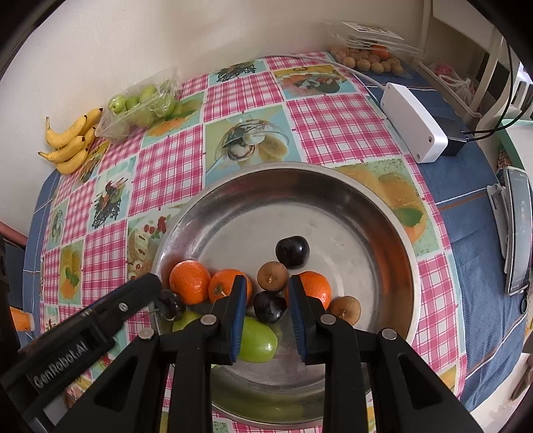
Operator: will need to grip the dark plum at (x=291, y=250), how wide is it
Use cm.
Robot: 2.8
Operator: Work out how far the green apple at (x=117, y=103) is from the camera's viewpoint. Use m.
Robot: 0.285
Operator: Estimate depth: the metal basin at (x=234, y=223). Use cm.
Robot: 20.3
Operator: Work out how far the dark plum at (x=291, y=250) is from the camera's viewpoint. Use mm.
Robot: 161
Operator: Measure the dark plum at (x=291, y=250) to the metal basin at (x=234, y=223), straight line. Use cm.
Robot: 7.1
